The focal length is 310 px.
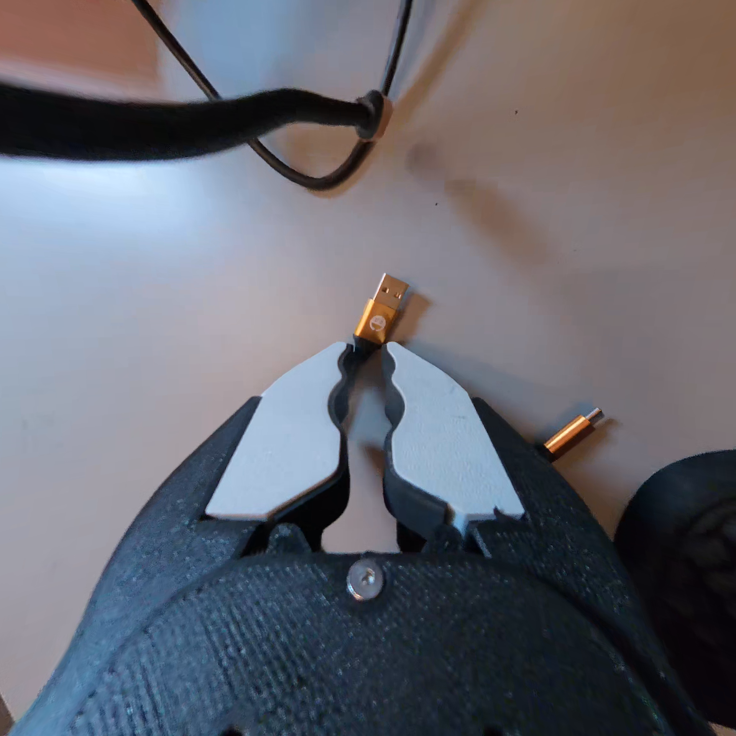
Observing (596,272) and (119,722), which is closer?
(119,722)

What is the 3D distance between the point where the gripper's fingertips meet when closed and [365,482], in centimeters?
7.0

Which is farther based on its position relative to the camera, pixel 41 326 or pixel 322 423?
pixel 41 326

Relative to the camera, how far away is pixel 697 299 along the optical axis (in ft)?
0.424

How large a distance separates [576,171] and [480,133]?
0.042 m

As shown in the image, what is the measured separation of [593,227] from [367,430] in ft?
0.437

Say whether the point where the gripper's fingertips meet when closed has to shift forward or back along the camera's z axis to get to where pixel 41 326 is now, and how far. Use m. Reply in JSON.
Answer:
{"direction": "forward", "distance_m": 0.021}

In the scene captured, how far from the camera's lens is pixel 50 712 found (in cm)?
4.0

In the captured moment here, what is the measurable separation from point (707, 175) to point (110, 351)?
0.922ft

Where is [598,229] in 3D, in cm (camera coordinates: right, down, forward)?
(9.7, -5.8, 12.9)

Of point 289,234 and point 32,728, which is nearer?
point 32,728

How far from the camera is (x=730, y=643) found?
0.130 m

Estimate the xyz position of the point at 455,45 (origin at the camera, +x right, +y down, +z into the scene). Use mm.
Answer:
(35, -130, 124)

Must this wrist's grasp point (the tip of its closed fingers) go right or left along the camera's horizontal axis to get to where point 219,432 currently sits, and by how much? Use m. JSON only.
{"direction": "left", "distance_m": 0.039}

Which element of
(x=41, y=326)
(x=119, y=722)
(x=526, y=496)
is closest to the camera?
(x=119, y=722)

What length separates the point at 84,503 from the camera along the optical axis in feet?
0.590

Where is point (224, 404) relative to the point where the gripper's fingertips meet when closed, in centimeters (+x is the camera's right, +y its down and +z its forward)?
(-7.5, 2.8, 1.7)

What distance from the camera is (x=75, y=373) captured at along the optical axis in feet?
0.548

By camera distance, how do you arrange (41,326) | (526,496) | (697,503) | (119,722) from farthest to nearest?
(41,326) > (697,503) > (526,496) > (119,722)

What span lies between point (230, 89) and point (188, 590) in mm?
184

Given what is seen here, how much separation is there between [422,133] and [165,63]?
119 millimetres

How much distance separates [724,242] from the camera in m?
0.125

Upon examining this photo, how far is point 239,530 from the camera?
0.060 metres

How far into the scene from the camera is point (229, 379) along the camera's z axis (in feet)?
0.520

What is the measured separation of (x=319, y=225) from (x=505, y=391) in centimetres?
11.5

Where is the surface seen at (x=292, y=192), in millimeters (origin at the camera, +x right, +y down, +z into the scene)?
(-35, -80, 141)

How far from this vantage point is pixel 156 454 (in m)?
0.170
